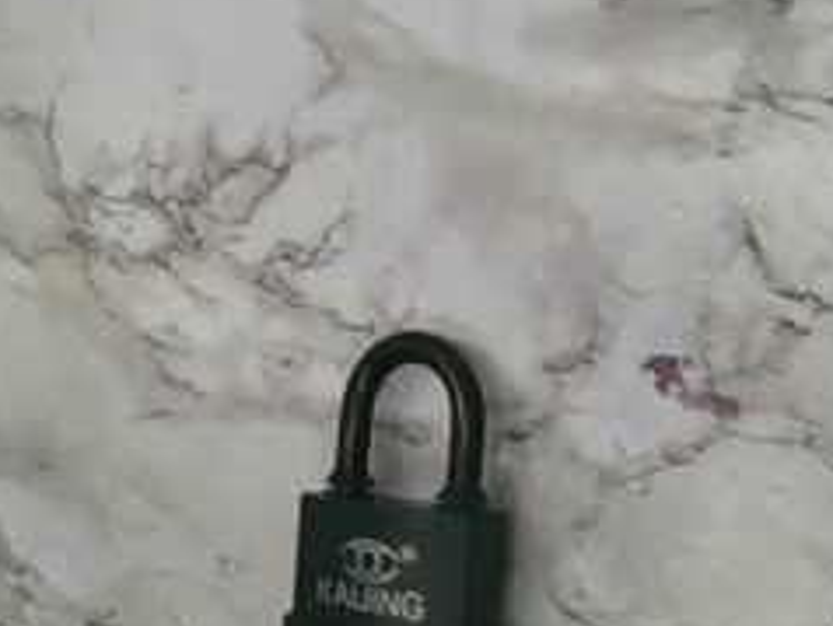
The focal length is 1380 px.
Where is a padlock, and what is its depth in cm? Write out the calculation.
Pixel: (397, 578)
Opposite edges: (302, 522), (508, 528)
Size in the image = √((508 - 302)² + (528 - 522)²) = 206 px
Real size ≈ 5.2 cm
Depth = focal length × real size / size in the image = 1380 × 5.2 / 206 = 34.8 cm
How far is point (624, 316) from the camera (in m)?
0.31
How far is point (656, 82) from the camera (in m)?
0.30
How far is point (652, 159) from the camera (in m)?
0.30
